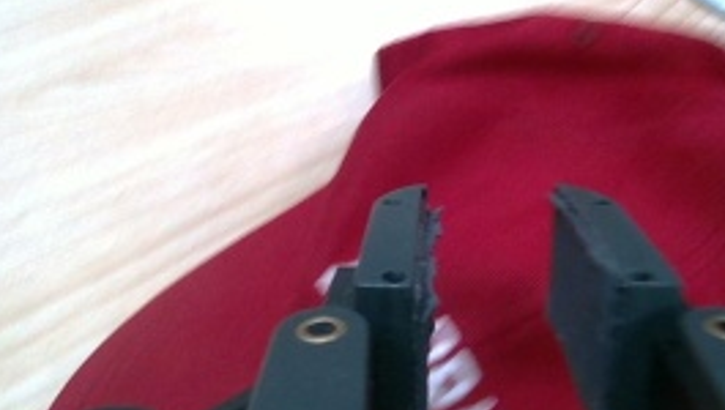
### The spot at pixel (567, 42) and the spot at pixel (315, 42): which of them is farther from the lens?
Of the spot at pixel (567, 42) and the spot at pixel (315, 42), the one sitting further away is the spot at pixel (315, 42).

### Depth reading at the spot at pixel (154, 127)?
The spot at pixel (154, 127) is at a depth of 253 mm.

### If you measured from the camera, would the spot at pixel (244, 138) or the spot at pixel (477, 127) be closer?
Comparing the spot at pixel (244, 138) with the spot at pixel (477, 127), the nearer to the camera is the spot at pixel (477, 127).

